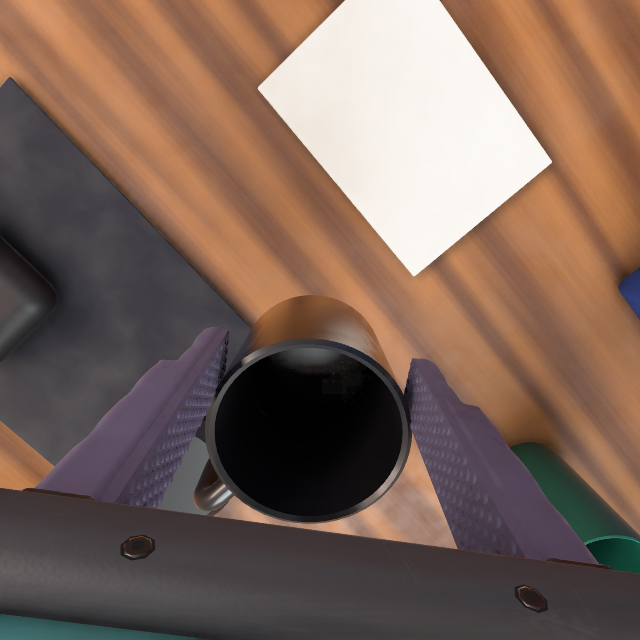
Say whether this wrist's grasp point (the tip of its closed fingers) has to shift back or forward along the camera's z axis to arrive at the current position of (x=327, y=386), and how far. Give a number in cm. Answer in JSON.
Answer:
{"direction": "forward", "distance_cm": 7.4}

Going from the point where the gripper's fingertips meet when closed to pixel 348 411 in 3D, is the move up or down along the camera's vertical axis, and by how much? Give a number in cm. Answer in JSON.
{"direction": "down", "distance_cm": 3.5}

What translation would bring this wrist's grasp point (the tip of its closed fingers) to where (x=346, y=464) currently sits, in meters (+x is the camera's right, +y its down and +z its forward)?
(0.015, 0.052, 0.026)

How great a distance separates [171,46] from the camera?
0.318 metres

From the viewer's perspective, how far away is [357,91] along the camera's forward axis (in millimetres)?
321

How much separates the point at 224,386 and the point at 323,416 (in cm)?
11.4

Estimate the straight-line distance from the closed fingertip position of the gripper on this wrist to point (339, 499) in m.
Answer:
0.062

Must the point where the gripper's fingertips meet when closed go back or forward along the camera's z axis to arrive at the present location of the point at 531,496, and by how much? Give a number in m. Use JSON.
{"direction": "back", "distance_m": 0.094}

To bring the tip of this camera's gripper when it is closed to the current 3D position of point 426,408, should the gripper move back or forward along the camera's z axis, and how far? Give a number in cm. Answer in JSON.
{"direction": "back", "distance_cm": 3.7}

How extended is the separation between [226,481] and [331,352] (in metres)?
0.104

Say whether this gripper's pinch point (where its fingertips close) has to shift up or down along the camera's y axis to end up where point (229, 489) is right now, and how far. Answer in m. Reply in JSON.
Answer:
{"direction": "down", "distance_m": 0.053}

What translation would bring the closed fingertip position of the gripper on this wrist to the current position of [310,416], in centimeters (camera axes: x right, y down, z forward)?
(-0.5, 3.9, 7.9)

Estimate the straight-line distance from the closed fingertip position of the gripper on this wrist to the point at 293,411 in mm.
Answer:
88

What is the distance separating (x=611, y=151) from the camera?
1.107ft

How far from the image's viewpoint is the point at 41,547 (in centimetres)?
6.3

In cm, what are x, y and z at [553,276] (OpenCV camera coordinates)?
(18.7, -3.5, 36.3)

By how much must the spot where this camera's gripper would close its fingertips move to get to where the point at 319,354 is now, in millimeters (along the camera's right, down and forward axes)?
(1, -1, 68)

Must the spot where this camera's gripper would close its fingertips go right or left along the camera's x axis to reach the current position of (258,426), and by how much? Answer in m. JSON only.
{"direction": "left", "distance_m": 0.033}

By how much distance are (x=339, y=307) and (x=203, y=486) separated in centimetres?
11.6

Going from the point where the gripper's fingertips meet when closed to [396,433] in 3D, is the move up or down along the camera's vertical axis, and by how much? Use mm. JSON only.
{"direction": "down", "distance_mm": 29}
